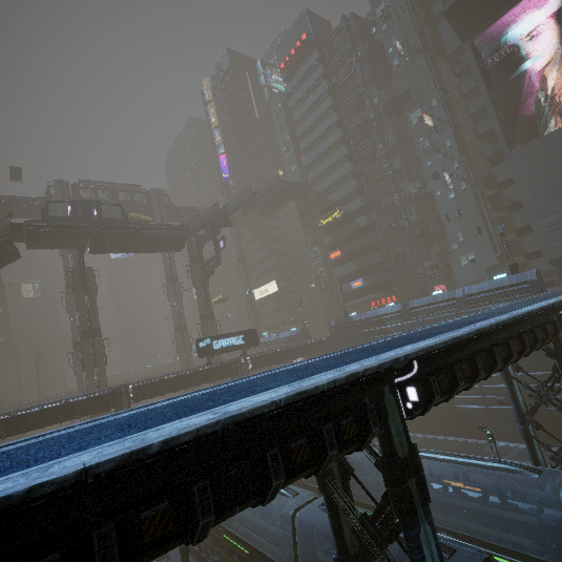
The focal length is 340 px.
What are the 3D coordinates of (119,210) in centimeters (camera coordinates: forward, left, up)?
(5824, 2887, 1254)

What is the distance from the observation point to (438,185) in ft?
153

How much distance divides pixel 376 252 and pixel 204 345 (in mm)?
29942

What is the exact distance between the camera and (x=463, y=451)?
3084cm

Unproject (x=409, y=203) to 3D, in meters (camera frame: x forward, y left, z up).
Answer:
(49.85, -18.32, 11.21)

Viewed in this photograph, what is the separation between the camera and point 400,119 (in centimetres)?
4987

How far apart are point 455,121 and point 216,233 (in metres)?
35.7

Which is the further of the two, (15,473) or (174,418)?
(174,418)

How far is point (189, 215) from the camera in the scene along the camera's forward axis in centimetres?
5215

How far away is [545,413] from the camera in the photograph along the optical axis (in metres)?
28.5

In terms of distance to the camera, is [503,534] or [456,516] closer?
[503,534]

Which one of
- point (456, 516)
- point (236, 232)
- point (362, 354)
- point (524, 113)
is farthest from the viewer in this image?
point (236, 232)

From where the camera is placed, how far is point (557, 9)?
4592cm

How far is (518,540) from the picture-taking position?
15.0 meters

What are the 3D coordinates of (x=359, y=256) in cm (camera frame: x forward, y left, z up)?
(5383, -1225, 380)

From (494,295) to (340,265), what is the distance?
1088 inches

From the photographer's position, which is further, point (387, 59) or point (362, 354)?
point (387, 59)

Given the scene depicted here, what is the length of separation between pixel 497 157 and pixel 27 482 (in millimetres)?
51878

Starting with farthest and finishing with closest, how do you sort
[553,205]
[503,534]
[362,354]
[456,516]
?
[553,205] → [456,516] → [503,534] → [362,354]

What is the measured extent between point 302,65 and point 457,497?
6586cm

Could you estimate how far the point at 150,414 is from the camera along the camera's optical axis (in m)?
6.36

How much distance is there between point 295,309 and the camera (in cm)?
7309

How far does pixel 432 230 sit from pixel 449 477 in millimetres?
38612
